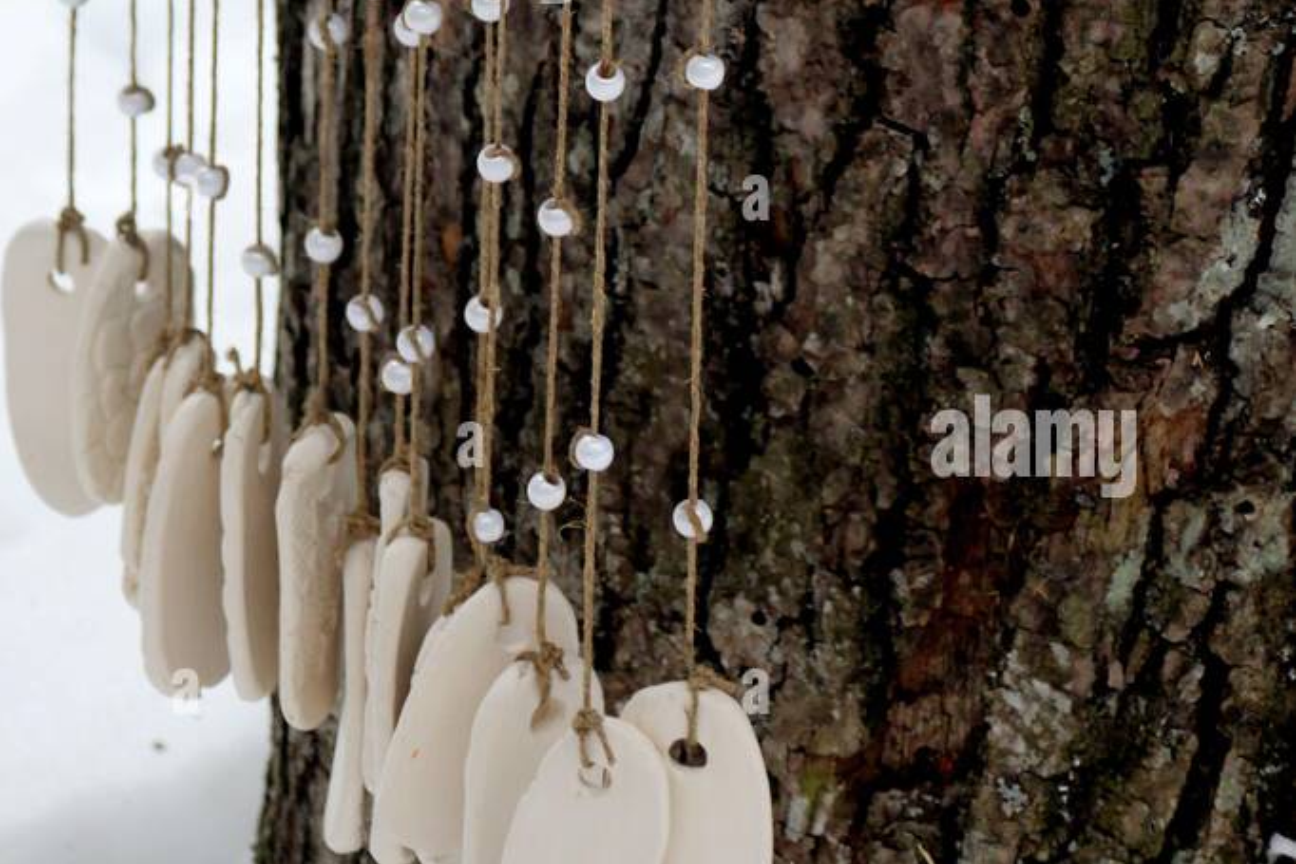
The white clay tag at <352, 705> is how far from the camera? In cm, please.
104cm
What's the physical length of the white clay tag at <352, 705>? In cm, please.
8cm
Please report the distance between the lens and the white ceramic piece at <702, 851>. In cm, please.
98cm
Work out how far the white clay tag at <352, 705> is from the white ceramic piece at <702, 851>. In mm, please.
100mm
